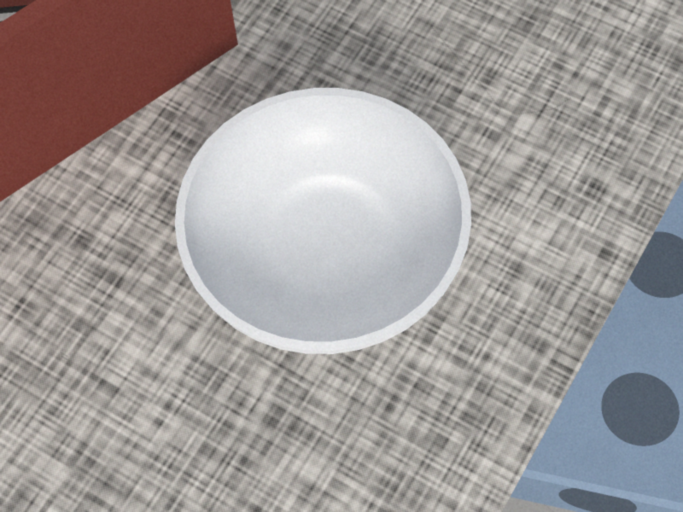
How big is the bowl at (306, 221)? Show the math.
Actual size: about 9.6 cm
Opposite edges: (175, 221), (470, 221)
Size in the image = 470 - 175 = 295 px
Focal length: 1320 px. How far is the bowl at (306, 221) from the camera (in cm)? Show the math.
Distance = focal length * actual size / size in the image = 1320 * 9.6 / 295 = 43.0 cm
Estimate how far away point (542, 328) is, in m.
0.438
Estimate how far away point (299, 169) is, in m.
0.461
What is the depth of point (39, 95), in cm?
43.5
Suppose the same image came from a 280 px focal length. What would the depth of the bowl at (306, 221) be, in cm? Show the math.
Distance = focal length * actual size / size in the image = 280 * 9.6 / 295 = 9.1 cm
